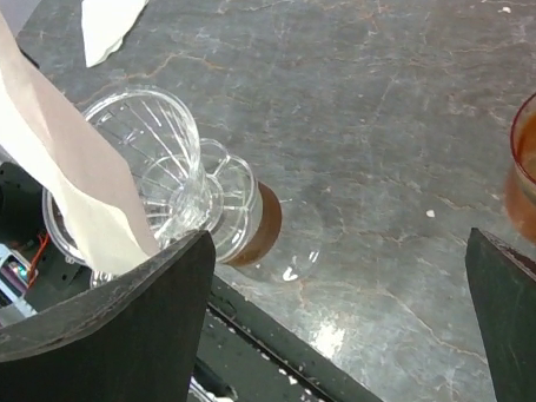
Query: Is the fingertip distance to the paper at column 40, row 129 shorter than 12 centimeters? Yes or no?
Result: Yes.
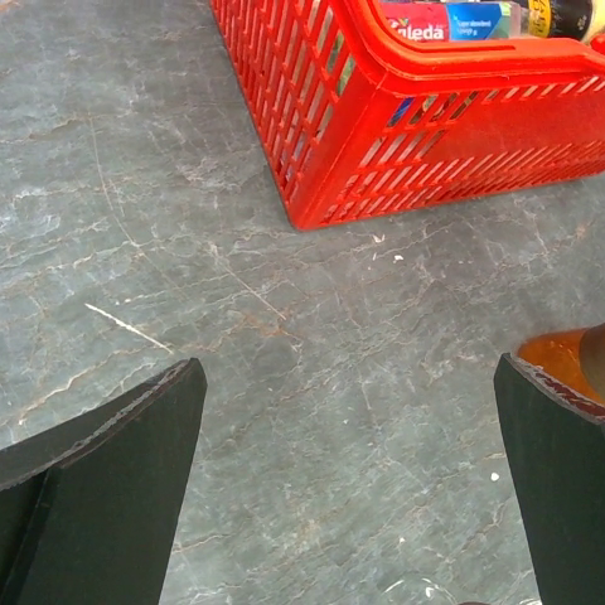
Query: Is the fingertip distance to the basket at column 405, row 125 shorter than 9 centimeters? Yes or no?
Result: No.
